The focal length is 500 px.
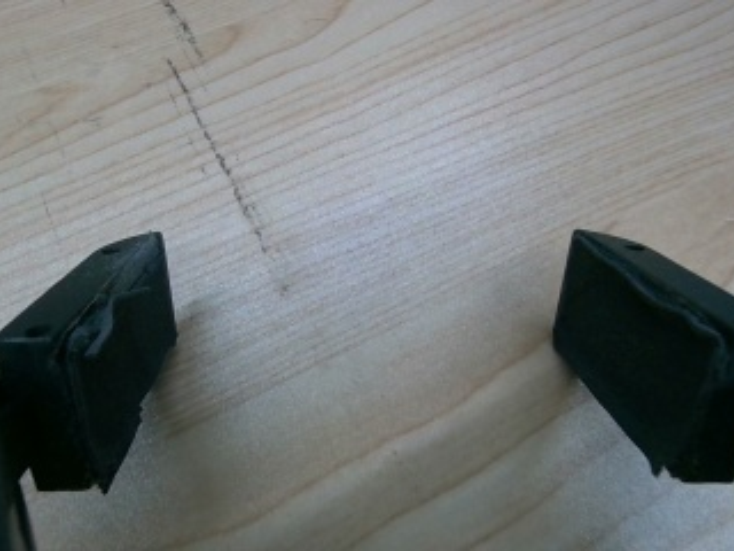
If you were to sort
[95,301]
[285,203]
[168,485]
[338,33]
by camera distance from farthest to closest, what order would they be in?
[338,33]
[285,203]
[168,485]
[95,301]

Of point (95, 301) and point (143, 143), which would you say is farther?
point (143, 143)

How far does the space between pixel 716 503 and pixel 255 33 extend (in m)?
0.152

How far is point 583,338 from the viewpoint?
0.088 m

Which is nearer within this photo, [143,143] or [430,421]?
[430,421]

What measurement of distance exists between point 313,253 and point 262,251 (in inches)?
0.45

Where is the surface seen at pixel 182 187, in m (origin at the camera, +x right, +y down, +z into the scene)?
(-0.044, -0.021, 0.116)

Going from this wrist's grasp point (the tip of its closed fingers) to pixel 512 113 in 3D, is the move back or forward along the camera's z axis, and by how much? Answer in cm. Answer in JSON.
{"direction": "forward", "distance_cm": 2.0}

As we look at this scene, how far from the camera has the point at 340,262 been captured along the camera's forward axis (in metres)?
0.110

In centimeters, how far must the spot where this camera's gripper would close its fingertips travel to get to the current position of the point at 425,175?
3.0

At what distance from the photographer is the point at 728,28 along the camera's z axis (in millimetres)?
151

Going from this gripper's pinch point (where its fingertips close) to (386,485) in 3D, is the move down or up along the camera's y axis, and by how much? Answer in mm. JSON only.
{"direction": "down", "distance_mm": 37}

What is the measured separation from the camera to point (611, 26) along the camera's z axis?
149mm

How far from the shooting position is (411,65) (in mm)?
137

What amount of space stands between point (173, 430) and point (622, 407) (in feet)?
0.258

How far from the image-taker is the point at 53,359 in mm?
58

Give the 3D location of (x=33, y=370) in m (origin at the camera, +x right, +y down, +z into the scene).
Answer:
(-0.041, 0.012, 0.058)

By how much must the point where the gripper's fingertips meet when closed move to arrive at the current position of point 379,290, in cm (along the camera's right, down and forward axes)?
(0.0, 0.1, -0.4)

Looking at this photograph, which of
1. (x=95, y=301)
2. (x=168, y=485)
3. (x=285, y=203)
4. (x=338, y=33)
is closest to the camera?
(x=95, y=301)

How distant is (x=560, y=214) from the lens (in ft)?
0.393

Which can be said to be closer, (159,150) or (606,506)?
(606,506)

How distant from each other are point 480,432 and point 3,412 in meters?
0.079

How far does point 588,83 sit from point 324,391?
10.9cm

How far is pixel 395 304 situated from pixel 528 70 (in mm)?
80

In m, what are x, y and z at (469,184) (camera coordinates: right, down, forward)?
(0.024, -0.022, 0.122)

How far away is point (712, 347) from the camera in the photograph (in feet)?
0.212

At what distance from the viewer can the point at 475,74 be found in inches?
5.39
